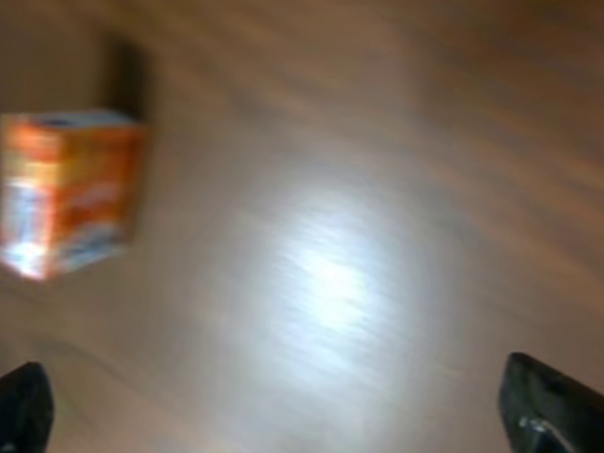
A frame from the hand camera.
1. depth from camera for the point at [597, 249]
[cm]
Approximately 15.9 centimetres.
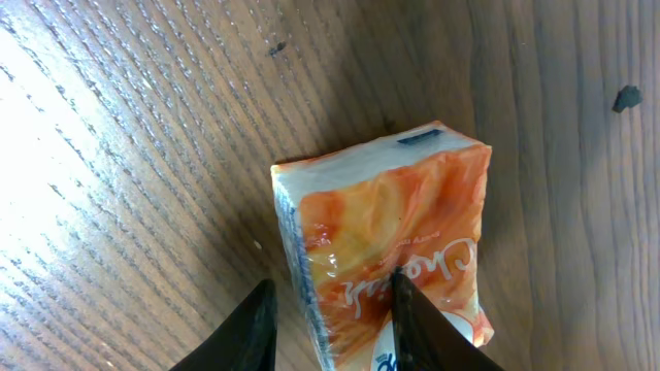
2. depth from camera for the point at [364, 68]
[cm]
Approximately 9.3 centimetres.
